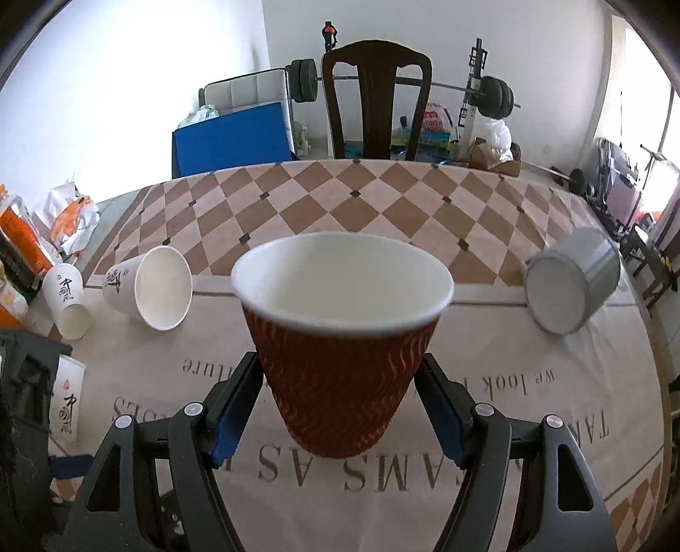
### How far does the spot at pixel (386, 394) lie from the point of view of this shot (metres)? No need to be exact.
Approximately 0.09m.

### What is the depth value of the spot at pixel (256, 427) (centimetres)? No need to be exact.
Approximately 17cm.

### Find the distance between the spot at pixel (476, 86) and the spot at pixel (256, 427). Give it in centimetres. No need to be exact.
Approximately 208cm.

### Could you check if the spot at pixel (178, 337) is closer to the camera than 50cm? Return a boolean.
True

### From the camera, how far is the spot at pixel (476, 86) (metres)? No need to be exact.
Approximately 1.21m.

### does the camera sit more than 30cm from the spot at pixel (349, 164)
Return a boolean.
True

